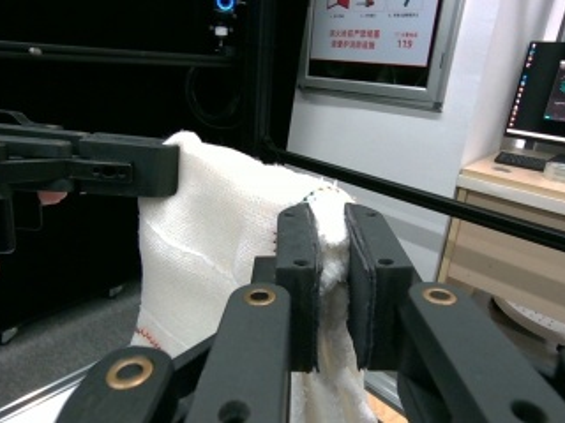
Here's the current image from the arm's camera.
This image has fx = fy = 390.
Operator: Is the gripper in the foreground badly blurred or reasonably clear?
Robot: Reasonably clear
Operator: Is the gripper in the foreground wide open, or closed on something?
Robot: Closed on something
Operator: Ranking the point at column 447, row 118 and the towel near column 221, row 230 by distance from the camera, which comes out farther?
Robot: Ranking the point at column 447, row 118 and the towel near column 221, row 230 by depth, the farther comes out as the point at column 447, row 118.
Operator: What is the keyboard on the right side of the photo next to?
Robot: The keyboard is in front of a monitor, on a light wooden surface.
